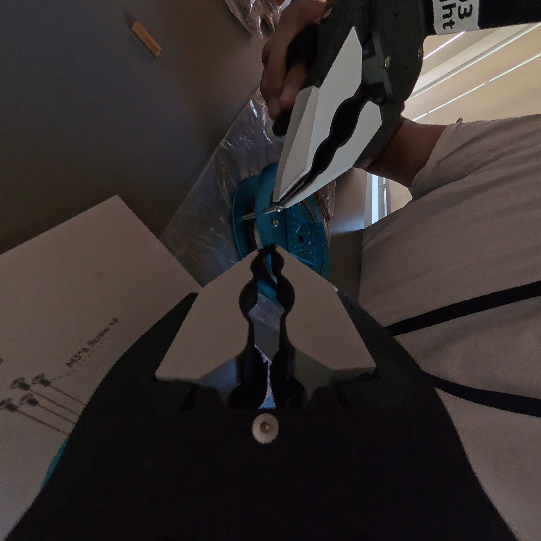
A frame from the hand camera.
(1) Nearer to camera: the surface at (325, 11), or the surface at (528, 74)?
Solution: the surface at (325, 11)
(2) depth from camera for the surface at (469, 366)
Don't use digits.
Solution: twenty-three centimetres
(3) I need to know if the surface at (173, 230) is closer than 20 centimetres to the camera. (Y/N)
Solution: Y
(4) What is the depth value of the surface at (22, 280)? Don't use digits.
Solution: eight centimetres
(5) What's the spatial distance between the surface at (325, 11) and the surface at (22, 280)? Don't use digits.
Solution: nineteen centimetres
